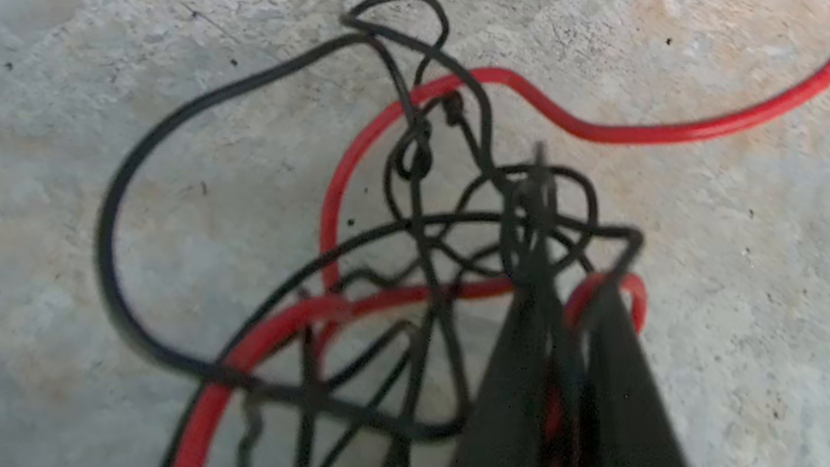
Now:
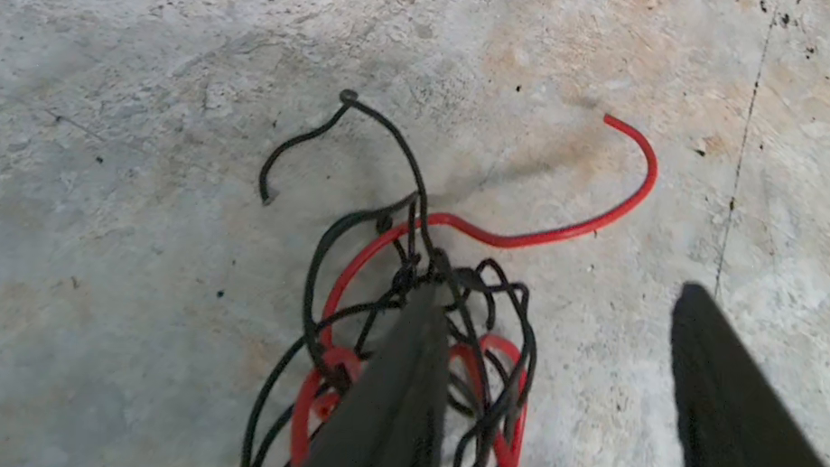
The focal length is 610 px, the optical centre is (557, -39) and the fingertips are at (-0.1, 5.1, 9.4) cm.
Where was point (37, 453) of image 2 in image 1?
[159, 365]
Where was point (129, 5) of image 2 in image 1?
out of view
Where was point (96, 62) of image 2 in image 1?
out of view
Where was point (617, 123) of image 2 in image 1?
[776, 93]
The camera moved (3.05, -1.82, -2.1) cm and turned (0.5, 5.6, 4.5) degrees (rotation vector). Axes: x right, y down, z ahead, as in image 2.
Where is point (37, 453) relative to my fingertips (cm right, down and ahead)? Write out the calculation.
In image 1: (159, 365)
Lens distortion: small
Corrected for the turn = (159, 365) rotated by (-0.5, -5.6, -4.5) degrees = (102, 437)
Parallax in x = 102 - 37 = 65 px
Pixels from centre = 102 - 557 = -455 px
Depth = (focal length × move right - pixels from centre × move ahead) / parallax = (610 × 3.05 - (-455) × (-2.1)) / 65 = (1860.5 - 955.5) / 65 = 905 / 65 = 13.9 cm
Right of the camera ≈ -11.9 cm
Down from the camera ≈ 10.5 cm
Offset = (right, down, depth) - fingertips = (-11.9, 10.5, 13.9) - (-0.1, 5.1, 9.4) = (-11.8, 5.4, 4.5) cm
Between the fingers? no
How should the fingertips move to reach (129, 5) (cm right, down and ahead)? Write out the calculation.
In image 1: out of view, so can't triangulate
Depth by eye ≈ 18.0 cm
Right of the camera = (x - centre x) × depth / focal length = (129 - 557) × 18.0 / 610 = -12.6 cm
Down from the camera = (y - centre y) × depth / focal length = (5 - (-39)) × 18.0 / 610 = 1.3 cm
Offset = (right, down, depth) - fingertips = (-12.6, 1.3, 18.0) - (-0.1, 5.1, 9.4) = (-12.5, -3.8, 8.6) cm
Between the fingers? no
